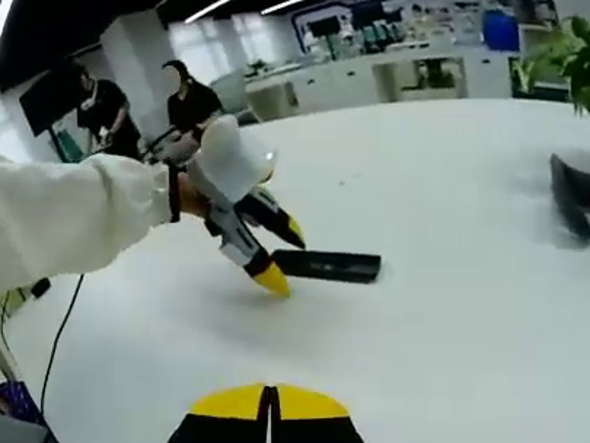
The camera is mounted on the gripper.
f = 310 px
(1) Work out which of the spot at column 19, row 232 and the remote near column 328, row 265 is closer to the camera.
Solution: the spot at column 19, row 232
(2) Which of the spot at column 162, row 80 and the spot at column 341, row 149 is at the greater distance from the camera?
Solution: the spot at column 162, row 80
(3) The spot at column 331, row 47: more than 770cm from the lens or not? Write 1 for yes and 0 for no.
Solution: 0
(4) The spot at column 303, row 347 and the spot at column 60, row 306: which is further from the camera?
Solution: the spot at column 60, row 306
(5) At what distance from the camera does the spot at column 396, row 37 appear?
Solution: about 378cm
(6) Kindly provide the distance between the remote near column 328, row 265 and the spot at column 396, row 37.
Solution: about 466cm
